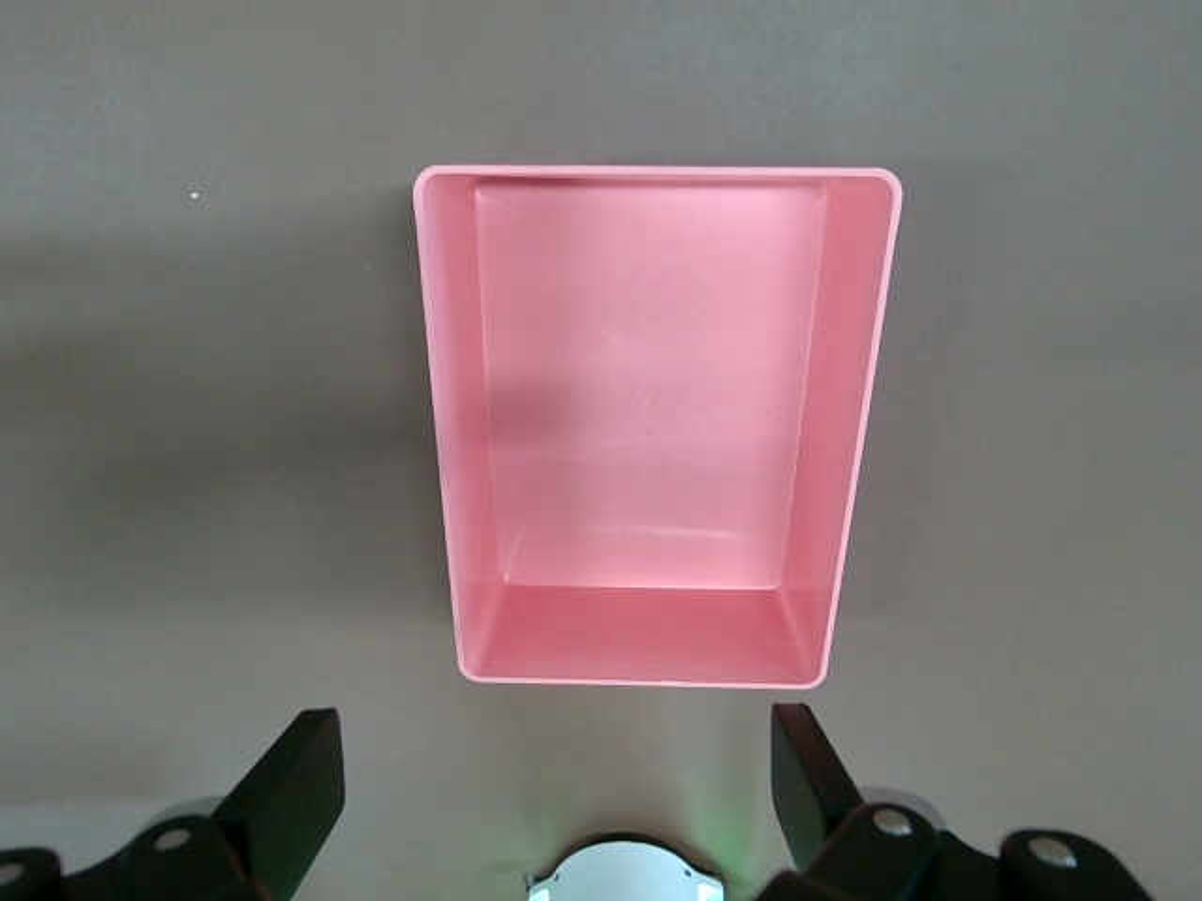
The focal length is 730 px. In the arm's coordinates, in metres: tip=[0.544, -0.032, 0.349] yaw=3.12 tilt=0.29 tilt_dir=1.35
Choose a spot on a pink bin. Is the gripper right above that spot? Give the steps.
Pink bin: pixel (652, 336)
Where the gripper would land: (613, 338)
Gap right in the image: about 0.026 m
Gap up in the image: about 0.002 m
Image right, in the arm's axes = (cos(yaw), sin(yaw)) = (cos(3.12), sin(3.12)) = (-1.000, 0.022)
Image up, in the arm's axes = (-sin(yaw), cos(yaw)) = (-0.022, -1.000)
Move = gap right * image right + gap up * image up = 0.026 * (-1.000, 0.022) + 0.002 * (-0.022, -1.000) = (-0.026, -0.001) m
New position = tip + move = (0.544, -0.032) + (-0.026, -0.001) = (0.518, -0.033) m
Distance to move = sqrt((-0.026)^2 + (-0.001)^2) = 0.026 m
Lined up (within 0.02 m)? 0.026 >= 0.02, so no
